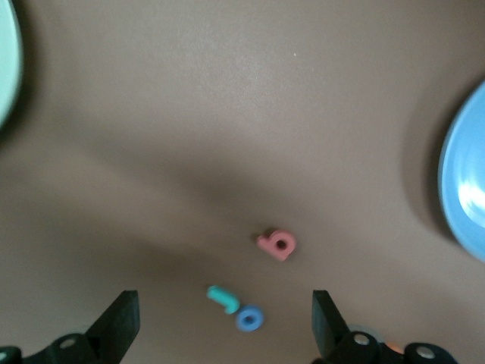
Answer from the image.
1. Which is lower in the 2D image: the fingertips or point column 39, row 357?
Point column 39, row 357.
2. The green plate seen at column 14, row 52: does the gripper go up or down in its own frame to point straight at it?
Up.
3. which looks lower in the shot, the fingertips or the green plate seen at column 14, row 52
The fingertips.
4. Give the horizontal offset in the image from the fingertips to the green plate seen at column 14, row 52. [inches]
Left by 6.1 in.
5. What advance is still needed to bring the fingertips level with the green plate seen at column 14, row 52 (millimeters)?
Approx. 58 mm.
